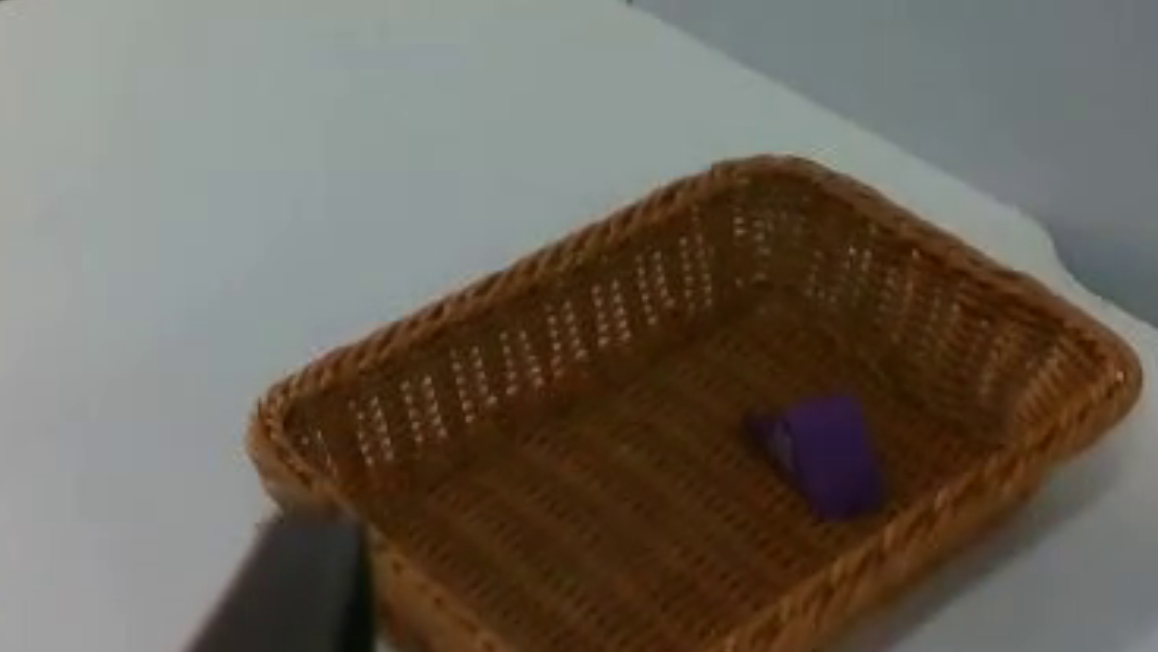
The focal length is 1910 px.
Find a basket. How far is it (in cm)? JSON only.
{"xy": [602, 571], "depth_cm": 68.4}
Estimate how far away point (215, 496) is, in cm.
72.2
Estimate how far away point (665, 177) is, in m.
0.915
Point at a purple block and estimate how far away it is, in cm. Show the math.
Position in the image: (819, 445)
Edges: (803, 405), (832, 518)
Size in the image = sqrt((832 - 803)^2 + (518 - 405)^2) = 117 px
Actual size: about 4.2 cm
Depth = focal length * actual size / size in the image = 1910 * 4.2 / 117 = 68.6 cm
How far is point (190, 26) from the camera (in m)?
1.032
